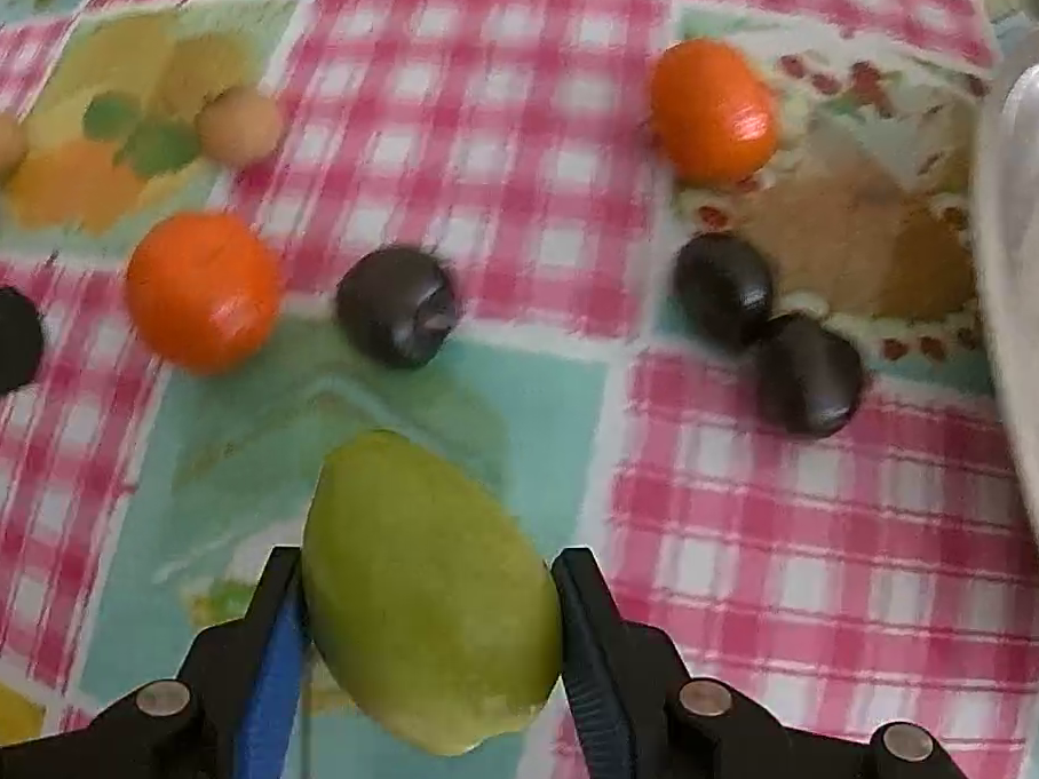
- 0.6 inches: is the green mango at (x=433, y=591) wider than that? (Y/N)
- Y
